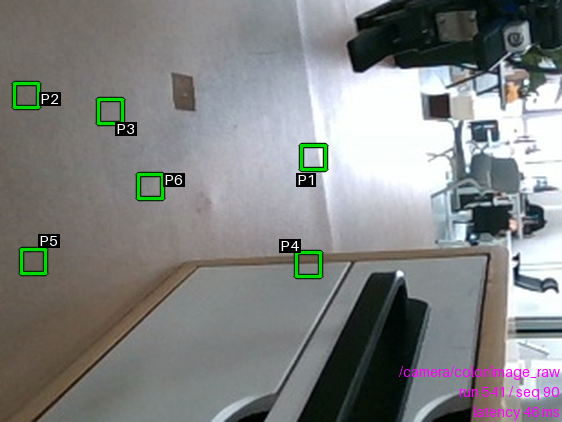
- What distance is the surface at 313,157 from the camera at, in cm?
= 75.3
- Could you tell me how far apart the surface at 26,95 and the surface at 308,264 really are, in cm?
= 18.3
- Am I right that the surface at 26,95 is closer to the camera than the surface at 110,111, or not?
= Yes.
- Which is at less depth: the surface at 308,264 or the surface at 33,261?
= surface at 33,261
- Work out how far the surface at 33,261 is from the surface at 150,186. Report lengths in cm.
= 11.0
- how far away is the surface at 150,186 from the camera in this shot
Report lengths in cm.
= 43.9
